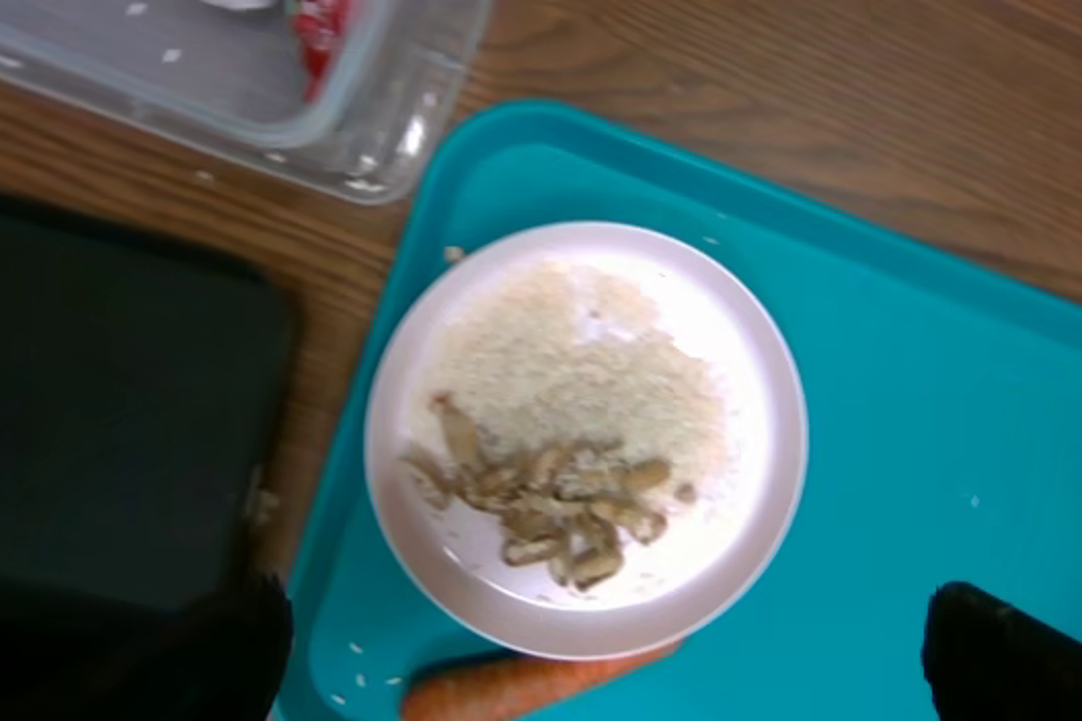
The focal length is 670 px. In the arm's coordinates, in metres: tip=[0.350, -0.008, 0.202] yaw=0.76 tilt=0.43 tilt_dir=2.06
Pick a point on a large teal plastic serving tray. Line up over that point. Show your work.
Large teal plastic serving tray: at (1029, 434)
Where the gripper would land: (552, 430)
Offset right in the image ≈ 0.234 m
Offset up in the image ≈ -0.006 m
Image right, in the arm's axes = (cos(yaw), sin(yaw)) = (cos(0.76), sin(0.76)) = (0.725, 0.689)
Image up, in the arm's axes = (-sin(yaw), cos(yaw)) = (-0.689, 0.725)
Move = offset right × image right + offset up × image up = 0.234 × (0.725, 0.689) + (-0.006) × (-0.689, 0.725) = (0.174, 0.157) m
Target = tip + move = (0.350, -0.008) + (0.174, 0.157) = (0.524, 0.149) m
Length of the move = √(0.174² + 0.157²) = 0.234 m
Lined up to begin with (within 0.02 m)? 0.234 ≥ 0.02, so no
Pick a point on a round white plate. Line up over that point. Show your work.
Round white plate: at (682, 578)
Where the gripper would land: (552, 430)
Offset right in the image ≈ 0.060 m
Offset up in the image ≈ -0.071 m
Image right, in the arm's axes = (cos(yaw), sin(yaw)) = (cos(0.76), sin(0.76)) = (0.725, 0.689)
Image up, in the arm's axes = (-sin(yaw), cos(yaw)) = (-0.689, 0.725)
Move = offset right × image right + offset up × image up = 0.060 × (0.725, 0.689) + (-0.071) × (-0.689, 0.725) = (0.092, -0.010) m
Target = tip + move = (0.350, -0.008) + (0.092, -0.010) = (0.442, -0.018) m
Length of the move = √(0.092² + (-0.010)²) = 0.093 m
Lined up to begin with (within 0.02 m)? 0.093 ≥ 0.02, so no
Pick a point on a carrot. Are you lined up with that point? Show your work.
Carrot: at (469, 699)
Where the gripper would land: (552, 430)
Offset right in the image ≈ -0.035 m
Offset up in the image ≈ -0.115 m
Image right, in the arm's axes = (cos(yaw), sin(yaw)) = (cos(0.76), sin(0.76)) = (0.725, 0.689)
Image up, in the arm's axes = (-sin(yaw), cos(yaw)) = (-0.689, 0.725)
Move = offset right × image right + offset up × image up = -0.035 × (0.725, 0.689) + (-0.115) × (-0.689, 0.725) = (0.054, -0.107) m
Target = tip + move = (0.350, -0.008) + (0.054, -0.107) = (0.404, -0.115) m
Length of the move = √(0.054² + (-0.107)²) = 0.120 m
Lined up (within 0.02 m)? 0.120 ≥ 0.02, so no
